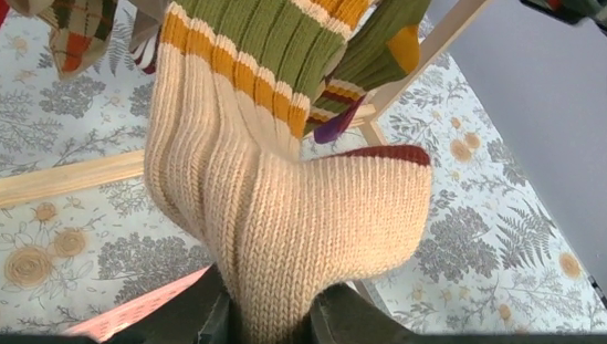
- In this picture, how far from the camera is the spot at pixel (382, 219)?
(1) 60mm
(2) 106mm
- (2)
- how far the spot at pixel (382, 219) from the spot at pixel (113, 292)
(1) 403mm
(2) 254mm
- (1)
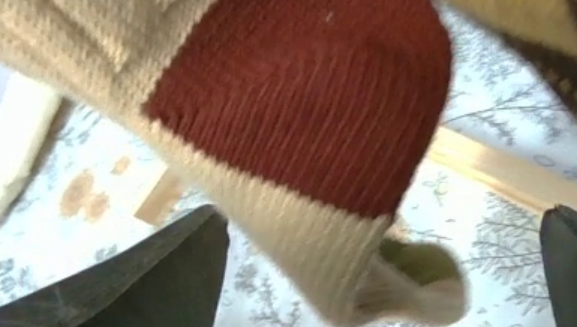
- In this picture, how far from the camera is the spot at pixel (522, 128)?
(1) 596mm
(2) 325mm
(3) 1092mm
(4) 177mm
- (2)
- how far the spot at pixel (275, 314) from the spot at pixel (5, 119)
(1) 402mm
(2) 757mm
- (1)
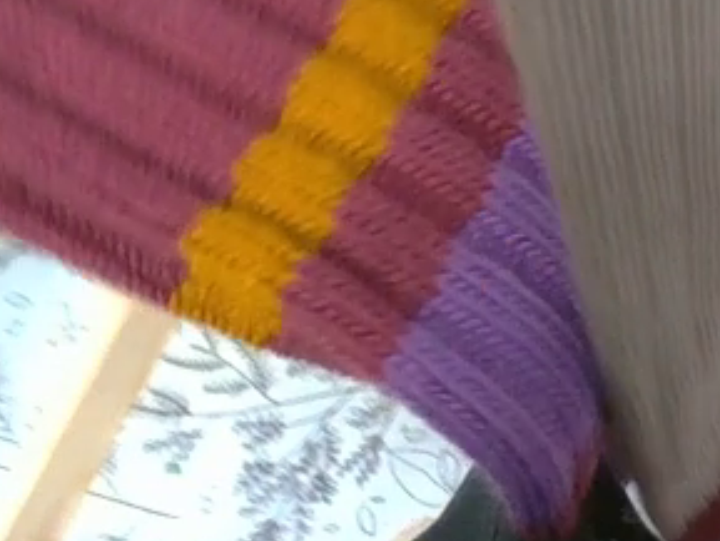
- In this picture, how far from the camera is the spot at pixel (629, 165)?
(1) 81mm
(2) 168mm
- (1)
- how far the spot at pixel (534, 477) from the spot at pixel (449, 165)
(1) 30mm
(2) 18mm
- (1)
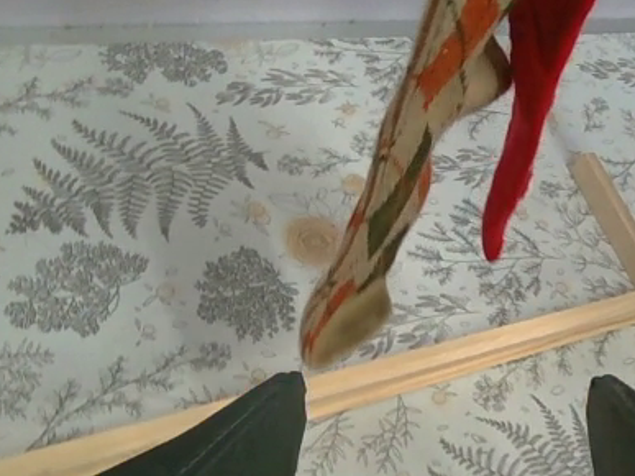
- In this picture, how far from the camera is the spot at pixel (102, 5)?
(1) 180mm
(2) 259mm
(3) 540mm
(4) 374mm
- (3)
- how far the spot at pixel (28, 355) from the spot at pixel (102, 5)
(1) 267mm
(2) 582mm
- (1)
